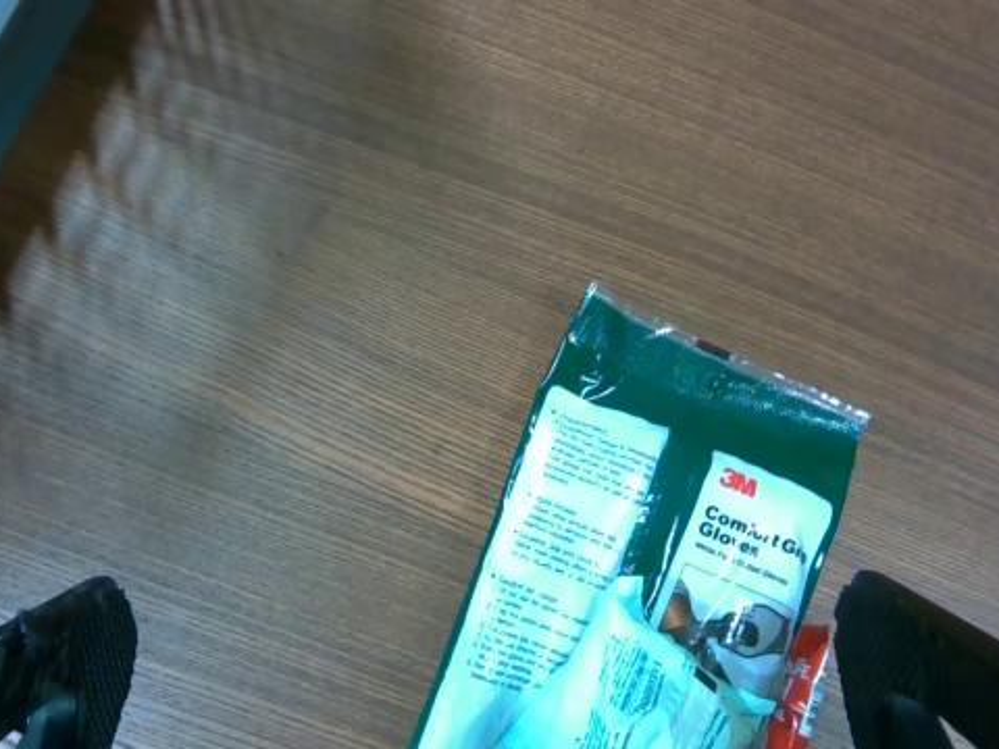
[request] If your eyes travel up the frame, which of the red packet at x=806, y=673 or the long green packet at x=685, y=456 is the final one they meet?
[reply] the long green packet
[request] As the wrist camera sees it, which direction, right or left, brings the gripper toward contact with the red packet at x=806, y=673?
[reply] right
